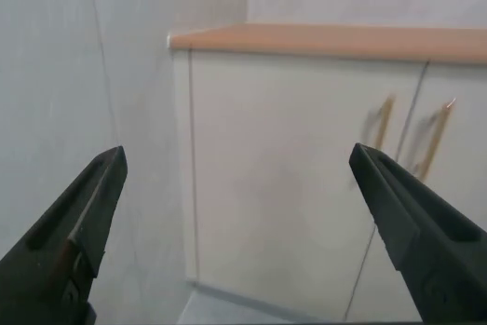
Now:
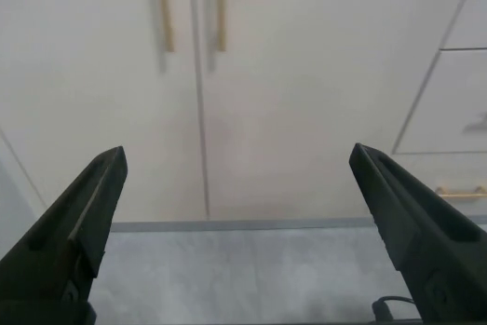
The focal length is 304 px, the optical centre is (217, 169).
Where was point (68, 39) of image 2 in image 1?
[283, 156]
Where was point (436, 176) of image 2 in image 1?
out of view
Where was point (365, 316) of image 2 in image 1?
out of view
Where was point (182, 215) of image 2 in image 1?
[315, 312]
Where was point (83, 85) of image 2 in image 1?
[278, 188]
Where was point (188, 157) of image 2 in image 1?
[343, 264]
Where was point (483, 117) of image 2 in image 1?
out of view
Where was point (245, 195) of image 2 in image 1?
[385, 311]
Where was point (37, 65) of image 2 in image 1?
[249, 167]
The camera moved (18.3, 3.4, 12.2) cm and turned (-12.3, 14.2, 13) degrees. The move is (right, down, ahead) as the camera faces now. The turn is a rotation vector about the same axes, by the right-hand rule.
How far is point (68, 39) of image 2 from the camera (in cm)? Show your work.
Same point in image 1: (283, 156)
Lens distortion: small
With the camera's turn undone = (283, 156) rotated by (12.3, -14.2, -13) degrees = (196, 84)
Shift in x = 196 - 68 = 128 px
Pixels from centre = 196 - 217 = -21 px
Depth = (focal length × move right - pixels from centre × move ahead) / shift = (304 × 18.3 - (-21) × 12.2) / 128 = (5563.2 - (-256.2)) / 128 = 5819.4 / 128 = 45.5 cm
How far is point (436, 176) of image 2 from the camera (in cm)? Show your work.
Same point in image 1: out of view, so can't triangulate
Depth ≈ 65.9 cm
